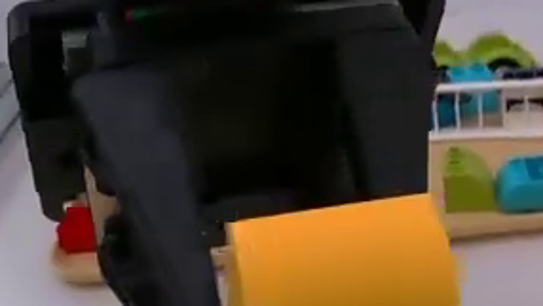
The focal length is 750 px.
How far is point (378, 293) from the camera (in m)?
0.111
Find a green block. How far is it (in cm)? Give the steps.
Position in the image: (468, 179)
Edge pixels: (469, 149), (469, 211)
Span in pixels = 211 − 149 = 62 px
Actual span ≈ 4.2 cm
Depth = focal length × actual span ÷ span in pixels = 750 × 4.2 ÷ 62 = 50.8 cm
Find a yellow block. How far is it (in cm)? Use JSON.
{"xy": [342, 293], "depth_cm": 11.1}
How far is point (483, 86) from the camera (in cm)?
54.0
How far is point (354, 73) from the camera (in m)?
0.154
